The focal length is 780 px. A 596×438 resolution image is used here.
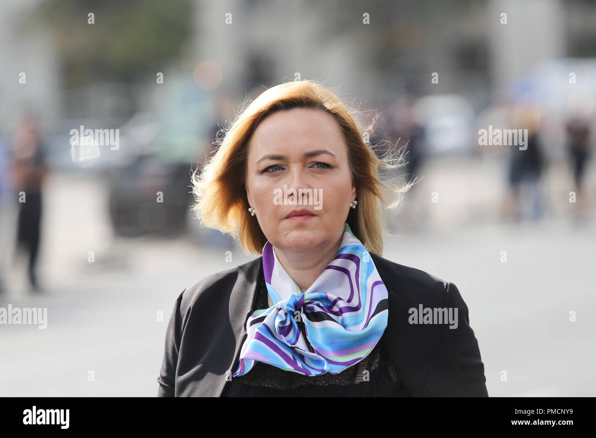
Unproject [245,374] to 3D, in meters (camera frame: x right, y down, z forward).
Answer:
(-0.16, 0.46, 2.32)

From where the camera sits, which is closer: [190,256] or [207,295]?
[207,295]

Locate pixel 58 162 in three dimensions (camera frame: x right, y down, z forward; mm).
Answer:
(-8269, -1939, 26984)

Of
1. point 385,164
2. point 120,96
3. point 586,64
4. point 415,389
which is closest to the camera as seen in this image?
point 415,389

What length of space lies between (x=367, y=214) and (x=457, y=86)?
3507cm

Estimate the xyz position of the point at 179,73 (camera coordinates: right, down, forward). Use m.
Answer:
(-5.77, -7.11, 38.06)

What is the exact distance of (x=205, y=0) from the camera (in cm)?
3569

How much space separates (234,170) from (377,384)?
855mm

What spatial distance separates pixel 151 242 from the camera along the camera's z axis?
13664 mm

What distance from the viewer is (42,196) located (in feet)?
33.7

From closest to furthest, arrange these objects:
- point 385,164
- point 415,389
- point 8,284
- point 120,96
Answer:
point 415,389 → point 385,164 → point 8,284 → point 120,96

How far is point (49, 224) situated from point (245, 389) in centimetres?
1522

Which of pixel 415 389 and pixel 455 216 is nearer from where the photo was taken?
pixel 415 389

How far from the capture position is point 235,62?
35438 millimetres

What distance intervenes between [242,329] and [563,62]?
2681 centimetres

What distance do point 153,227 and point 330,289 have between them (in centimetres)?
1189

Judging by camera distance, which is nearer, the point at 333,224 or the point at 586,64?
the point at 333,224

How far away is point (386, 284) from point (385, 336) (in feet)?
0.62

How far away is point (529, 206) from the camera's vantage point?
14.5 meters

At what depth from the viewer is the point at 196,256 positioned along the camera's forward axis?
40.8ft

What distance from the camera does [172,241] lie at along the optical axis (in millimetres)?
13719

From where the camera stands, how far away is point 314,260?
2.48 metres

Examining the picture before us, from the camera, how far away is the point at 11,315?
9.07 meters
